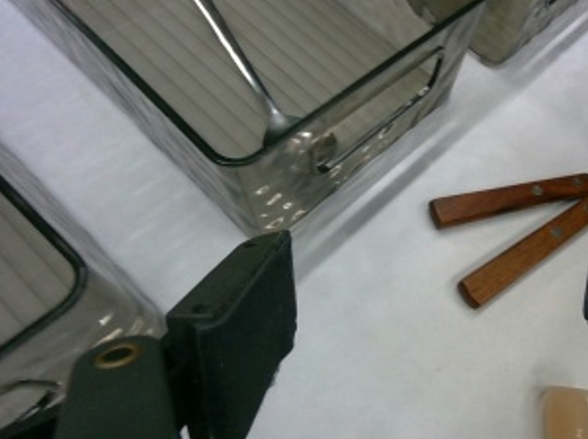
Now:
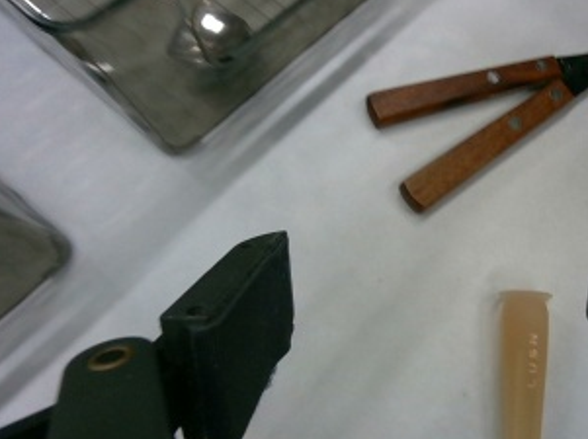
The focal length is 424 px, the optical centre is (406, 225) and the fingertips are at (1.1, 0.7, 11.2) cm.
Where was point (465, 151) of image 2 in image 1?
[515, 255]
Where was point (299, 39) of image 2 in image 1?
[373, 146]
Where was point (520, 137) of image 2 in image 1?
[560, 244]
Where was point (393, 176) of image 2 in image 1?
[451, 273]
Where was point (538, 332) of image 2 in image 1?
[582, 427]
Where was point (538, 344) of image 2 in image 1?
[582, 438]
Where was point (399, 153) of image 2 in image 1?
[456, 252]
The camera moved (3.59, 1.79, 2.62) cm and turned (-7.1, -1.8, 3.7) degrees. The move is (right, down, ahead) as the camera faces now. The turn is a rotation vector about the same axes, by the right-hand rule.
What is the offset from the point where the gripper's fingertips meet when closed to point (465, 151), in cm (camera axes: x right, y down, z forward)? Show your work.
In image 1: (515, 255)
Lens distortion: small
Without the rotation = (515, 255) rotated by (7.1, 1.8, -3.7) degrees = (529, 195)
Disparity in x = 529 - 465 = 64 px
Pixels from centre = 529 - 406 = 123 px
Depth = (focal length · move right - pixels from centre · move ahead) / disparity = (424 · 3.59 - 123 · 2.62) / 64 = (1522.16 - 322.26) / 64 = 1199.9 / 64 = 18.7 cm
Right of the camera = (x - centre x) · depth / focal length = (465 - 406) · 18.7 / 424 = 2.6 cm
Down from the camera = (y - centre y) · depth / focal length = (151 - 225) · 18.7 / 424 = -3.3 cm
Offset = (right, down, depth) - fingertips = (2.6, -3.3, 18.7) - (1.1, 0.7, 11.2) = (1.5, -4.0, 7.5) cm
Between the fingers? no
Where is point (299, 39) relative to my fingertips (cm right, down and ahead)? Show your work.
In image 1: (373, 146)
Lens distortion: small
Without the rotation = (373, 146) rotated by (7.1, 1.8, -3.7) degrees = (379, 92)
Disparity in x = 379 - 299 = 80 px
Pixels from centre = 379 - 406 = -27 px
Depth = (focal length · move right - pixels from centre · move ahead) / disparity = (424 · 3.59 - (-27) · 2.62) / 80 = (1522.16 - (-70.74)) / 80 = 1592.9 / 80 = 19.9 cm
Right of the camera = (x - centre x) · depth / focal length = (299 - 406) · 19.9 / 424 = -5.0 cm
Down from the camera = (y - centre y) · depth / focal length = (39 - 225) · 19.9 / 424 = -8.7 cm
Offset = (right, down, depth) - fingertips = (-5.0, -8.7, 19.9) - (1.1, 0.7, 11.2) = (-6.1, -9.4, 8.7) cm
Between the fingers? no
